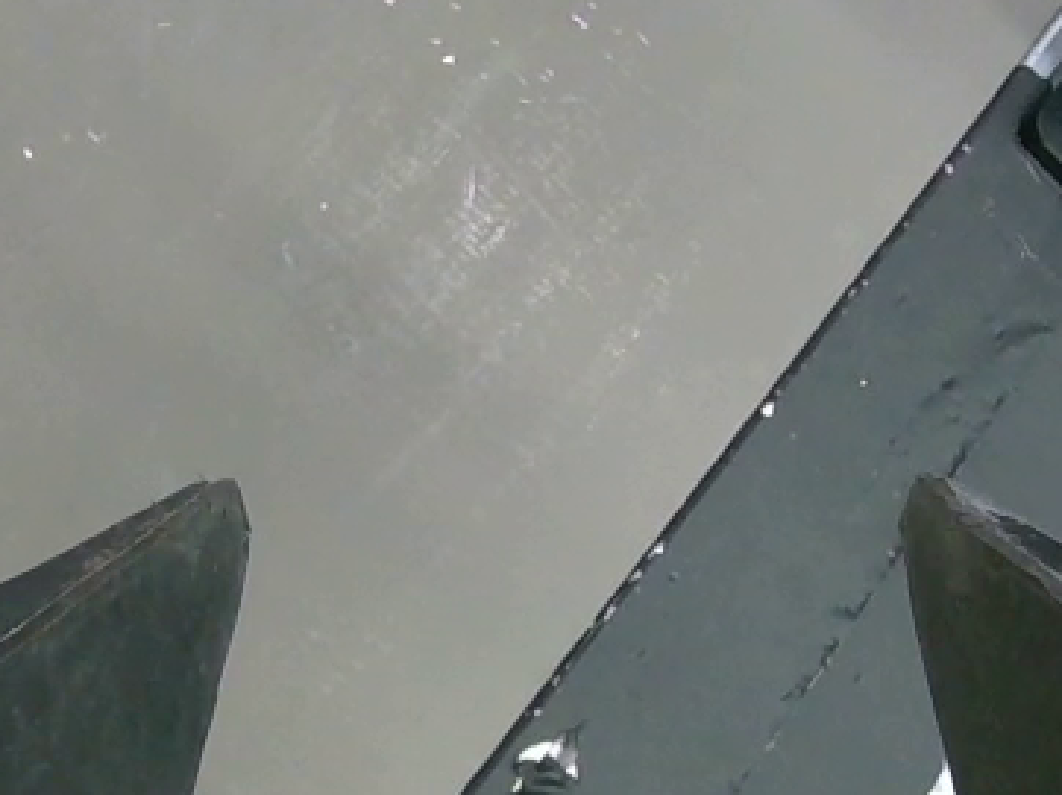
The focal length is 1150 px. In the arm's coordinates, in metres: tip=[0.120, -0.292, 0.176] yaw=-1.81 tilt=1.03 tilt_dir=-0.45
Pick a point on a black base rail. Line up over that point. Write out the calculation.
Black base rail: pixel (840, 541)
Spot straight below the gripper: (373, 507)
Gap right in the picture ~ 0.138 m
Gap up in the picture ~ -0.011 m
Picture right, in the arm's axes = (cos(yaw), sin(yaw)) = (cos(-1.81), sin(-1.81)) = (-0.237, -0.972)
Picture up, in the arm's axes = (-sin(yaw), cos(yaw)) = (0.972, -0.237)
Move = gap right * picture right + gap up * picture up = 0.138 * (-0.237, -0.972) + (-0.011) * (0.972, -0.237) = (-0.043, -0.132) m
Goal = tip + move = (0.120, -0.292) + (-0.043, -0.132) = (0.077, -0.424) m
Length of the move = sqrt((-0.043)**2 + (-0.132)**2) = 0.139 m
Lined up already (within 0.02 m)? 0.139 >= 0.02, so no
